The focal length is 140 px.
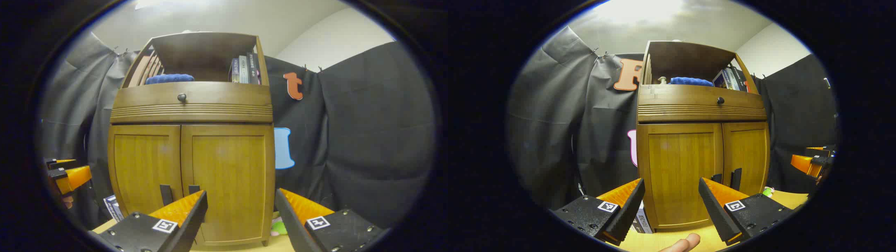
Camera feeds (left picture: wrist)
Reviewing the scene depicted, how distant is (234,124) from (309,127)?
2.538 feet

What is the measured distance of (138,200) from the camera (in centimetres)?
29.4

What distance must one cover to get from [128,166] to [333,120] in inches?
51.10

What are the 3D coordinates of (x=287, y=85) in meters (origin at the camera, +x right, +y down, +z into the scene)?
(0.494, -0.373, 0.925)

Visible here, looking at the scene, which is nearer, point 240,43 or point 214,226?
point 214,226

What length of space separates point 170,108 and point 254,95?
0.26 metres

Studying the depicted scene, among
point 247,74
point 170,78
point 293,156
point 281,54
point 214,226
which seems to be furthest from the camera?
point 281,54

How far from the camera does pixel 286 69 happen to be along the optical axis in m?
0.97

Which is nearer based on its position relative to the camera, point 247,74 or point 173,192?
point 173,192

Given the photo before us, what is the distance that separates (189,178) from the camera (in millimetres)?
331

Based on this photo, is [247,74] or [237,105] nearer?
[237,105]

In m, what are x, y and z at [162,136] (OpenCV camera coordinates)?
(-0.177, 0.032, 0.352)

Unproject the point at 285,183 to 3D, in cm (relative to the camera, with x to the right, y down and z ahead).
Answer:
(40.0, 43.3, 73.6)

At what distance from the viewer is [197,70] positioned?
820 millimetres

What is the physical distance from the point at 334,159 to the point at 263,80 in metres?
0.89

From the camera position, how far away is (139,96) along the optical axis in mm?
360

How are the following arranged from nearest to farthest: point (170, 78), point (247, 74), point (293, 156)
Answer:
point (170, 78) → point (247, 74) → point (293, 156)

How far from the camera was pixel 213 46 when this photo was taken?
646 millimetres

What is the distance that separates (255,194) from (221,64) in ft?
2.79

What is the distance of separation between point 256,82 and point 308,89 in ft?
2.51

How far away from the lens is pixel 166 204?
0.28 metres

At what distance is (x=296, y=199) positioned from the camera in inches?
3.77

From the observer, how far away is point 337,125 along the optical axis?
0.77 metres
